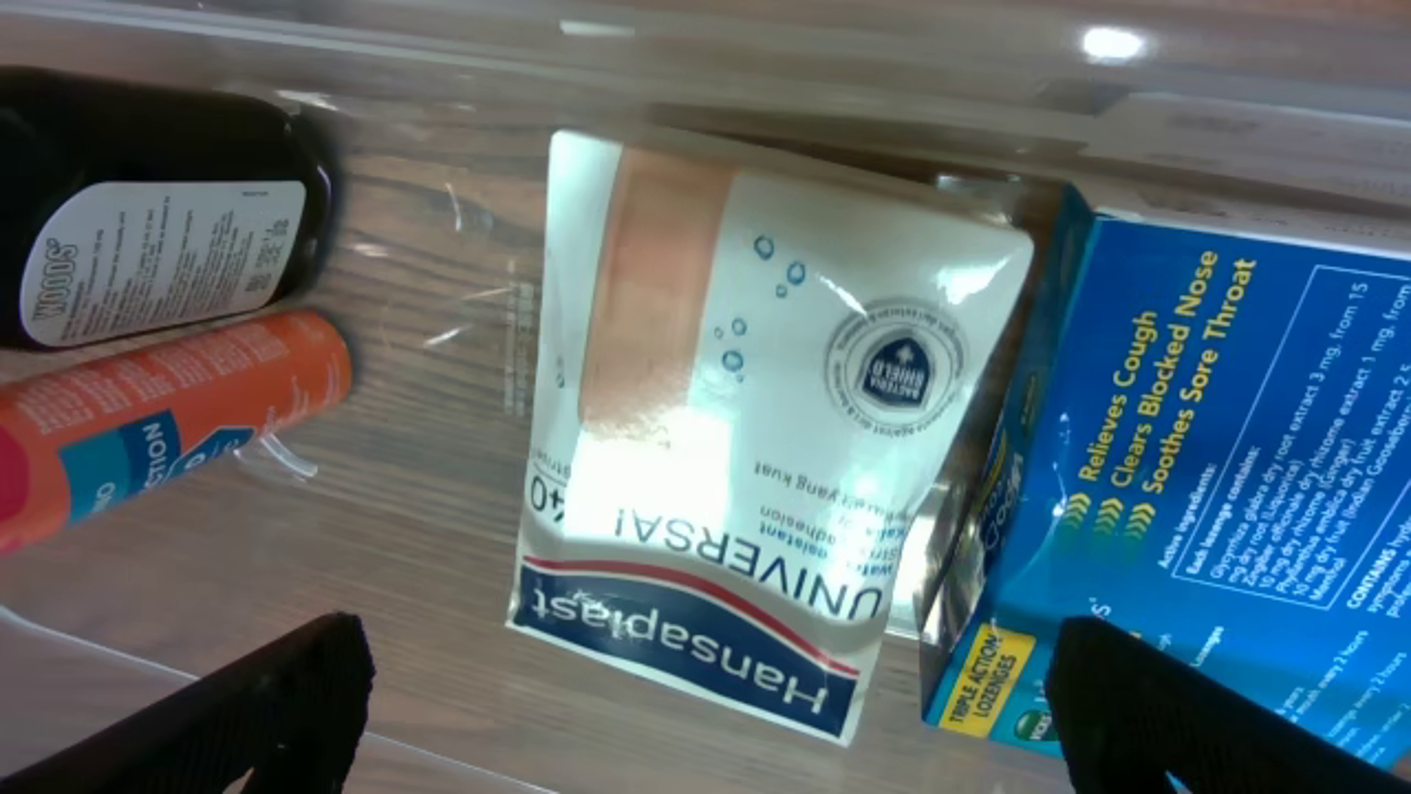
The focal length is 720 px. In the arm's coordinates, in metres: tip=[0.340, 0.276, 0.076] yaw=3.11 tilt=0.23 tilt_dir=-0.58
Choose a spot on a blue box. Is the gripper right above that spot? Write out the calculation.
Blue box: pixel (1193, 508)
Where the gripper would land: (768, 433)
Gap right in the picture ≈ 0.076 m
Gap up in the picture ≈ 0.008 m, after correcting for the viewing angle (in raw pixels, the point is below the landing spot)
Picture right, in the arm's axes = (cos(yaw), sin(yaw)) = (cos(3.11), sin(3.11)) = (-1.000, 0.032)
Picture up, in the arm's axes = (-sin(yaw), cos(yaw)) = (-0.032, -1.000)
Move = gap right × picture right + gap up × picture up = 0.076 × (-1.000, 0.032) + 0.008 × (-0.032, -1.000) = (-0.076, -0.006) m
Goal = tip + move = (0.340, 0.276) + (-0.076, -0.006) = (0.264, 0.270) m
Length of the move = √((-0.076)² + (-0.006)²) = 0.076 m
Lined up (within 0.02 m)? 0.076 ≥ 0.02, so no
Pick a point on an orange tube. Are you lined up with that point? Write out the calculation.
Orange tube: pixel (115, 422)
Where the gripper would land: (768, 433)
Gap right in the picture ≈ -0.117 m
Gap up in the picture ≈ 0.016 m
Picture right, in the arm's axes = (cos(yaw), sin(yaw)) = (cos(3.11), sin(3.11)) = (-1.000, 0.032)
Picture up, in the arm's axes = (-sin(yaw), cos(yaw)) = (-0.032, -1.000)
Move = gap right × picture right + gap up × picture up = -0.117 × (-1.000, 0.032) + 0.016 × (-0.032, -1.000) = (0.116, -0.020) m
Goal = tip + move = (0.340, 0.276) + (0.116, -0.020) = (0.456, 0.256) m
Length of the move = √(0.116² + (-0.020)²) = 0.118 m
Lined up (within 0.02 m)? 0.118 ≥ 0.02, so no
